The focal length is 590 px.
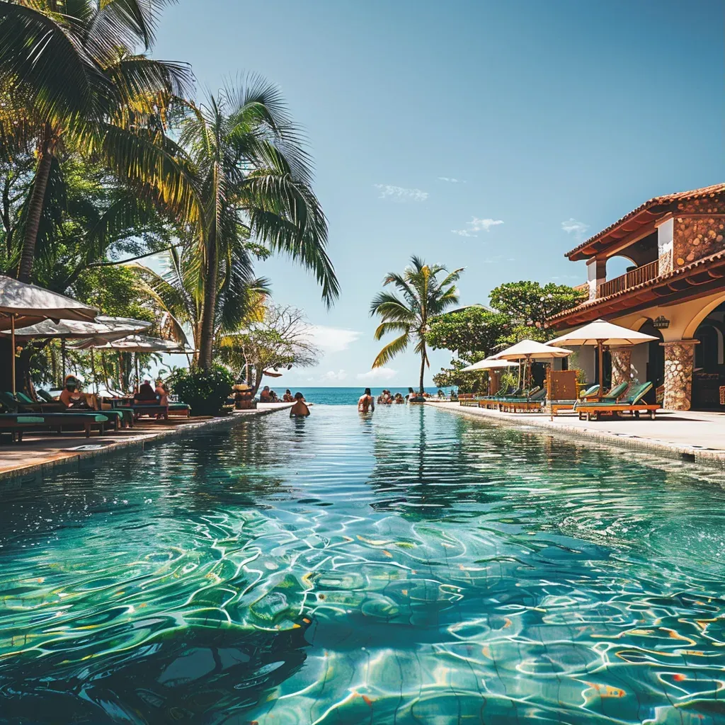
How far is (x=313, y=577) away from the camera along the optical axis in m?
3.82

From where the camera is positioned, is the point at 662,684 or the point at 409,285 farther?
the point at 409,285

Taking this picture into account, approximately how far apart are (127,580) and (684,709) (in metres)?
3.08

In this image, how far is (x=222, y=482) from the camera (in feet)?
23.0

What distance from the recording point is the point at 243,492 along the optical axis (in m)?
6.39

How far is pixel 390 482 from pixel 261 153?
1217 centimetres

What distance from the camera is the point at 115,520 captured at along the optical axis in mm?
5152

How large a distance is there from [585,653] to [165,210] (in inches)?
516

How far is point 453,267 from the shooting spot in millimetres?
35406

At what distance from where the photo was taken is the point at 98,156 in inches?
479

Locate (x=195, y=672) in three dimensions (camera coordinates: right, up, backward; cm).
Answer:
(-73, -135, -257)

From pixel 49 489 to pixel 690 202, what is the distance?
19378mm

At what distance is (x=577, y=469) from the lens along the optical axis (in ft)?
25.8

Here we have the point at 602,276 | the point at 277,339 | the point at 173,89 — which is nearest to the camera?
the point at 173,89

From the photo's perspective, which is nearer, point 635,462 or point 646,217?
point 635,462

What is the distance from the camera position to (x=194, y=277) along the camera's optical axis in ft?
55.8

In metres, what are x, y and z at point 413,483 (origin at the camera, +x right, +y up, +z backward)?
(0.60, -1.42, -6.90)

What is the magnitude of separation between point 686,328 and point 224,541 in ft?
56.7

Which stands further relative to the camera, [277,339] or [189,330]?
[277,339]

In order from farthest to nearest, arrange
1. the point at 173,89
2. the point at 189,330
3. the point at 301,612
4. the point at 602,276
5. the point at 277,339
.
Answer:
the point at 277,339
the point at 189,330
the point at 602,276
the point at 173,89
the point at 301,612

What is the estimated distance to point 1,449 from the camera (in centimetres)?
873

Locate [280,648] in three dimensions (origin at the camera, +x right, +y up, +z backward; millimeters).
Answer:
(-396, -1375, -2830)

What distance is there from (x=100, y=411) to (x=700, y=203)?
59.9ft
